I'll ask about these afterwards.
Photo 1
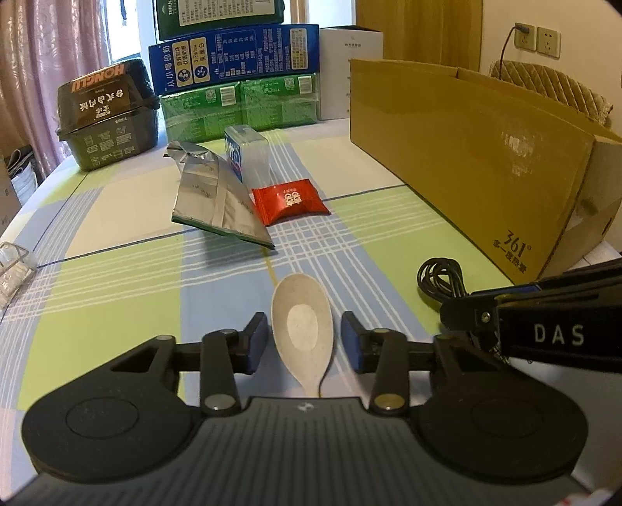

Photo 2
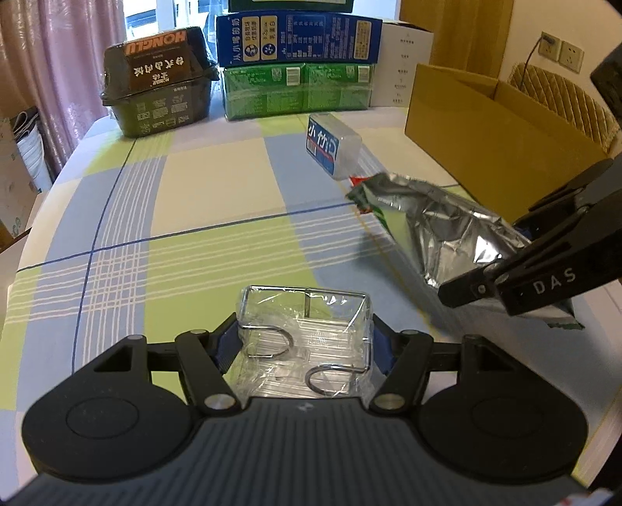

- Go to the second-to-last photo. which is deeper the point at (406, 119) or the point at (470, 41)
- the point at (470, 41)
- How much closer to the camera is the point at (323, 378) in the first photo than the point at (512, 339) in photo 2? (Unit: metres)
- 0.055 metres
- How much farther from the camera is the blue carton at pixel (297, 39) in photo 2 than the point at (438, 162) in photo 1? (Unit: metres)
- 0.130 metres
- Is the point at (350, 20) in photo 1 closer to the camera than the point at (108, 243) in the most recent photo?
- no
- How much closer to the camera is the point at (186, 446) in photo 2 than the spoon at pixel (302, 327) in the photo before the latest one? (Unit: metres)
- 0.108 metres
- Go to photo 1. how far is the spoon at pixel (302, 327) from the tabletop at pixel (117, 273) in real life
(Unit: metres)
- 0.168 metres
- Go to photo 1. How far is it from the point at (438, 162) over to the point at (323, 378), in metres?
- 0.207 metres
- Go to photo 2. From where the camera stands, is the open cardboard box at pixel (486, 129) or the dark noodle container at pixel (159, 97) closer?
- the open cardboard box
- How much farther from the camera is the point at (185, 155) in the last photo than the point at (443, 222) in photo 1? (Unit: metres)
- 0.115 metres
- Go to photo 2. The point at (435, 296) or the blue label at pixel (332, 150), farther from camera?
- the blue label at pixel (332, 150)
